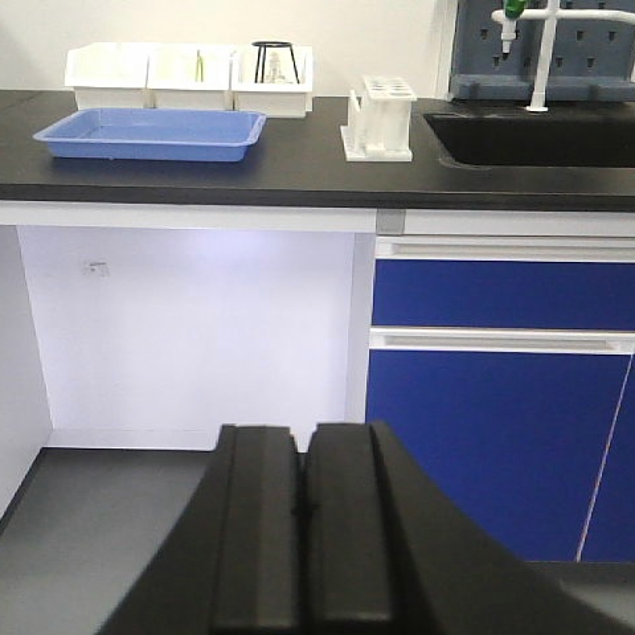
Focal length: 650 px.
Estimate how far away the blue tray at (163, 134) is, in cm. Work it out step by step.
Physical size ~ 33.1 cm
Edge pixels: (40, 131), (258, 137)
Apparent size = sqrt((258 - 40)**2 + (137 - 131)**2) = 218 px
Depth = focal length * physical size / apparent size = 650 * 33.1 / 218 = 98.7 cm
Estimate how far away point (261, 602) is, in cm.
7.2
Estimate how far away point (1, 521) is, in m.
1.315
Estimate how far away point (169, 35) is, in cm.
146.7
